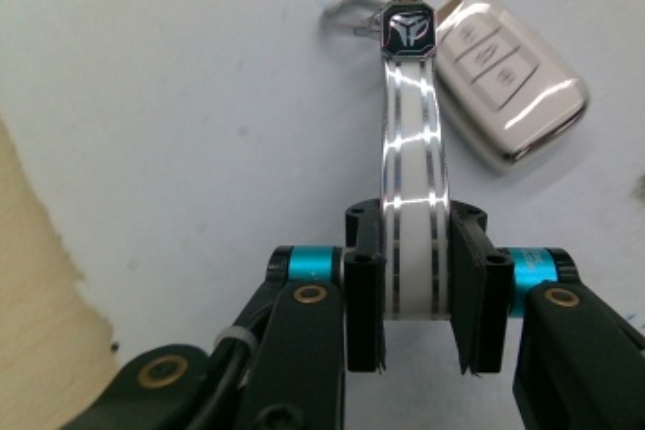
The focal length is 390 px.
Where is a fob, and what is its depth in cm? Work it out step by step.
Pixel: (513, 95)
Edges: (452, 120), (537, 35)
Span in pixels = √((537 − 452)² + (120 − 35)²) = 120 px
Real span ≈ 4.3 cm
Distance from the camera = focal length × real span ÷ span in pixels = 390 × 4.3 ÷ 120 = 14.0 cm
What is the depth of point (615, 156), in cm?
14.1
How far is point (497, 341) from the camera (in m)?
0.07
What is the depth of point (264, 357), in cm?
5.4
